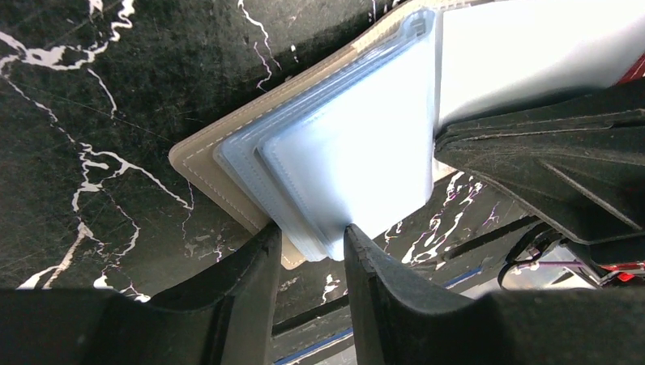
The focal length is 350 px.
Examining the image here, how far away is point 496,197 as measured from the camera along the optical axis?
0.810 ft

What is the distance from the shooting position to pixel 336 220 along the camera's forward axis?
5.56 inches

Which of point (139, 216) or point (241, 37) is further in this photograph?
point (139, 216)

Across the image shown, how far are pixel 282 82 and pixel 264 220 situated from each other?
58 mm

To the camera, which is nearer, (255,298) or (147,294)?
(255,298)

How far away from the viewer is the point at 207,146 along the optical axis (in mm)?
99

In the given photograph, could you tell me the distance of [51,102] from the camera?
0.250 feet

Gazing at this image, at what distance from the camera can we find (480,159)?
0.468 ft

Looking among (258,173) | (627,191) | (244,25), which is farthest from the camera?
(627,191)

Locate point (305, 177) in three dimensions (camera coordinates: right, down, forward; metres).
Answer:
(-0.005, -0.002, 0.115)

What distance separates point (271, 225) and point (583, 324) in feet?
0.374

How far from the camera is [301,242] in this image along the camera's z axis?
0.149m

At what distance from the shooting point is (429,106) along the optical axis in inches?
4.93

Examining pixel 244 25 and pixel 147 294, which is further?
pixel 147 294

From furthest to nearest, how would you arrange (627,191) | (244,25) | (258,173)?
(627,191) > (258,173) > (244,25)

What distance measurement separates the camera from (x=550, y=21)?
4.75 inches

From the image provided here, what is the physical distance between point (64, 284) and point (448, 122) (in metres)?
0.156

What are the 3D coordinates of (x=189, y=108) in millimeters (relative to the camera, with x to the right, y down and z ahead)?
(-36, -20, 93)

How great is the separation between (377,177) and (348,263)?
3.5cm

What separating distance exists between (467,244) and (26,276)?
0.979 ft

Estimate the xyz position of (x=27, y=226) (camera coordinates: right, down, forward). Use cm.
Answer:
(-8.3, 1.2, 9.5)

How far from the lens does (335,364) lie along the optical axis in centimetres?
40.5

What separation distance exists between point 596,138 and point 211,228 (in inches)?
5.48
